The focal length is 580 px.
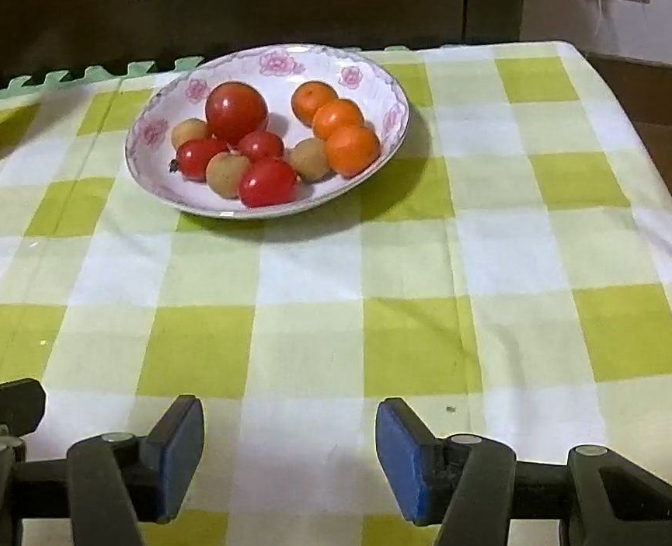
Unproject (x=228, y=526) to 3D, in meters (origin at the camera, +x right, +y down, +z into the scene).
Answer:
(-0.045, 0.109, 0.228)

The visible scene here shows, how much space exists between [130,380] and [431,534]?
0.543 ft

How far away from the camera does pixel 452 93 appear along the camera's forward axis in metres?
0.414

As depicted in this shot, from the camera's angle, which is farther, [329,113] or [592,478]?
[329,113]

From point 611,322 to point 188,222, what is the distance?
25.4 centimetres

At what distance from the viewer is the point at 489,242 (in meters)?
0.321

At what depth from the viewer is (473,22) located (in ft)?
1.449

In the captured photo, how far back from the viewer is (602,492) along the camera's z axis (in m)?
0.075

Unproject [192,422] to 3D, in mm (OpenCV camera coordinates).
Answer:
(-32, 34, 124)

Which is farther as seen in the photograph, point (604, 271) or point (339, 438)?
point (604, 271)

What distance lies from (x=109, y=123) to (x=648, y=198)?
401 mm

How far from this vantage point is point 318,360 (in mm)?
282

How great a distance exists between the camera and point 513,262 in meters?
0.311

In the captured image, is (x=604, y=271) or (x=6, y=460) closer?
(x=6, y=460)

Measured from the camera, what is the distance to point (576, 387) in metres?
0.258

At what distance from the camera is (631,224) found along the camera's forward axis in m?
0.318

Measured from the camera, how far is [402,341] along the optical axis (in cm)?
28.5

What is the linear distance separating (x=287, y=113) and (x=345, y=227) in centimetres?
11.8

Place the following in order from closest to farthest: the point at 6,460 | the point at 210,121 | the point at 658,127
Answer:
the point at 6,460 → the point at 210,121 → the point at 658,127

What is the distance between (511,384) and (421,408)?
4.5 cm

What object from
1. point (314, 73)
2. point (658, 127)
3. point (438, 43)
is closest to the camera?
point (314, 73)

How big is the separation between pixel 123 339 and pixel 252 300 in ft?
0.242

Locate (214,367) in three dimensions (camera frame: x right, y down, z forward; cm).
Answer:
(-6.1, 4.8, 28.3)
